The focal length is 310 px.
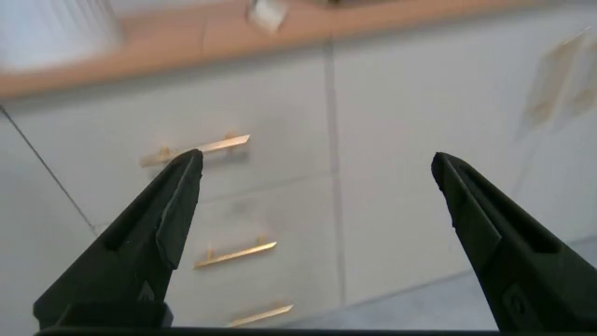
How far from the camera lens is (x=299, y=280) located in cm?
61.1

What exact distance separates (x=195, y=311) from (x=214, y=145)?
0.365m

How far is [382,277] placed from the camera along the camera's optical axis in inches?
26.63

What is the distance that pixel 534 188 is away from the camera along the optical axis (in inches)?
25.66

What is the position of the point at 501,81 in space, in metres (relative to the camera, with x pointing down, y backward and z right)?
(-0.133, -0.474, 0.320)

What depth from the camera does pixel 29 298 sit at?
0.489 m

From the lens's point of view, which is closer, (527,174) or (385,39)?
(385,39)

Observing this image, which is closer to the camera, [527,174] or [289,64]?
[289,64]

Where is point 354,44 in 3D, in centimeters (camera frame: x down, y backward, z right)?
(-15.4, -38.2, 7.3)

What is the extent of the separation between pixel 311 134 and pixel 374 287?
1.403ft

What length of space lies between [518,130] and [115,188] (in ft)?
2.180

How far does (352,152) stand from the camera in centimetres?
48.0

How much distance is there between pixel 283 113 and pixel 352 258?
0.349 m

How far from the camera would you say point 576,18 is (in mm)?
440

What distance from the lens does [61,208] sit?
1.362 ft

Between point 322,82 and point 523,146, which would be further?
point 523,146

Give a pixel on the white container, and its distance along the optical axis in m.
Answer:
[54, 26], 0.330 m

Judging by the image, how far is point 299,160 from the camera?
1.524 ft
